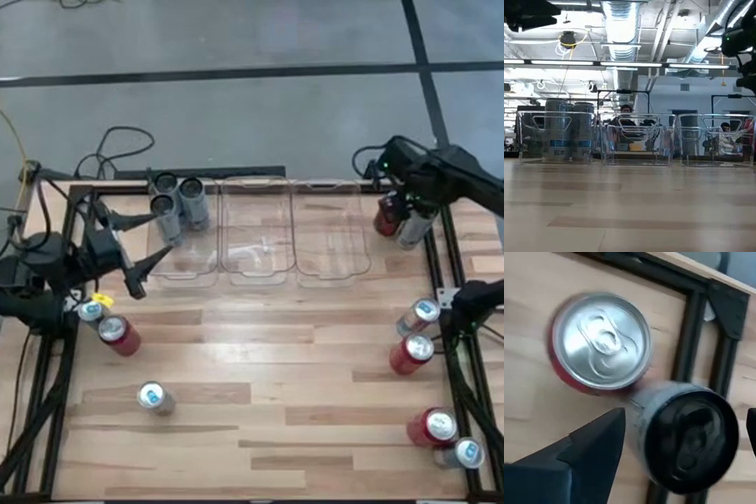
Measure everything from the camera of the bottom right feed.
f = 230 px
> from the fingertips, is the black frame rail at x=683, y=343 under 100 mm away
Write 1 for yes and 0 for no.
0
